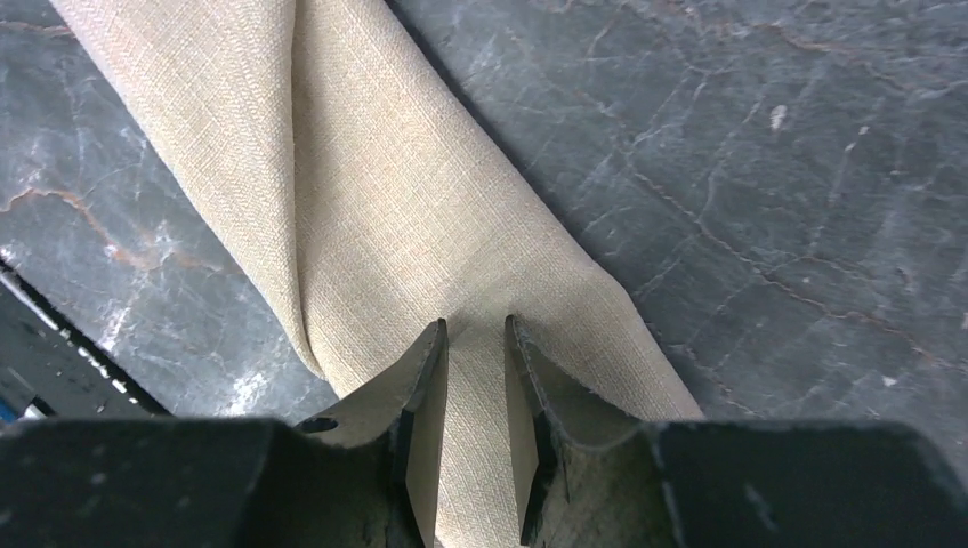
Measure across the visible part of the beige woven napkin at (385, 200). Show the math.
Real span ≈ 8.5 cm
Edges: (263, 295), (479, 129)
Apparent span = √((479 − 263)² + (295 − 129)²) = 272 px
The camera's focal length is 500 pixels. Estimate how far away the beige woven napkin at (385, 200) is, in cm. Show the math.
Distance from the camera = focal length × real span ÷ apparent span = 500 × 8.5 ÷ 272 = 15.6 cm
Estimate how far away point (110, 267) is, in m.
0.196
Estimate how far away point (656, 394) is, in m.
0.140
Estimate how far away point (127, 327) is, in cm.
20.1
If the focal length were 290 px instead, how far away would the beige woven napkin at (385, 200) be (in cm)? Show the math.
Distance from the camera = focal length × real span ÷ apparent span = 290 × 8.5 ÷ 272 = 9.1 cm
